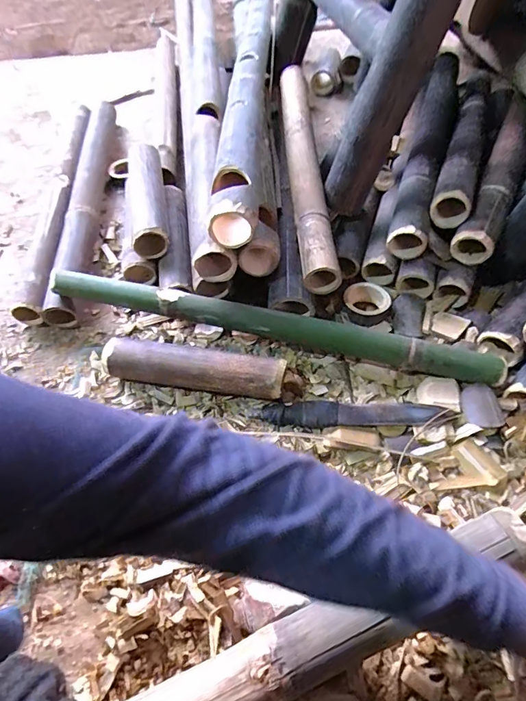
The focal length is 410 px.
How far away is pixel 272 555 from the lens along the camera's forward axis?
0.235 meters

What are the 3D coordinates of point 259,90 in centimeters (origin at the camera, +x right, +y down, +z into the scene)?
(-0.7, -47.7, 74.4)

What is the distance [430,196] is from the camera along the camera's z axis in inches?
25.19

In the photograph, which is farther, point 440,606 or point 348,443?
point 348,443

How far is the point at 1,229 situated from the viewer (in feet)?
2.648

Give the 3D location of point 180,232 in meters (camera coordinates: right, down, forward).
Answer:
(-0.140, -0.200, 0.689)

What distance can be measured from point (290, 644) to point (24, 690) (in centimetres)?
26.6

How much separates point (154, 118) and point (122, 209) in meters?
0.348

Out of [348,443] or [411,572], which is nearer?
[411,572]

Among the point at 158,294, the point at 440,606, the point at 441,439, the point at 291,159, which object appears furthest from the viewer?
the point at 291,159

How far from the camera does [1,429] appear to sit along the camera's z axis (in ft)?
0.557

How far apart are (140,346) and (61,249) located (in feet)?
0.946

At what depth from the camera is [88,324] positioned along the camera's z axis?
681mm

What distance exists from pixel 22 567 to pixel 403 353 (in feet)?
1.788

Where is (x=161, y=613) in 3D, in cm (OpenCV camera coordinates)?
(-10.9, 28.3, 43.6)

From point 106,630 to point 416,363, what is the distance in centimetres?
49.8

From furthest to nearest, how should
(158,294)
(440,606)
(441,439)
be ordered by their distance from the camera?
(158,294) → (441,439) → (440,606)

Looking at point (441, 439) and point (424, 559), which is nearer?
point (424, 559)

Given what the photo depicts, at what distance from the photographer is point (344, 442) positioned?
1.782 feet

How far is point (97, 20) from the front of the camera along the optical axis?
5.787ft

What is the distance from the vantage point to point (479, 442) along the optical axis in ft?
1.720

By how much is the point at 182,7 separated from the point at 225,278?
4.580ft

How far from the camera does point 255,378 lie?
546 mm
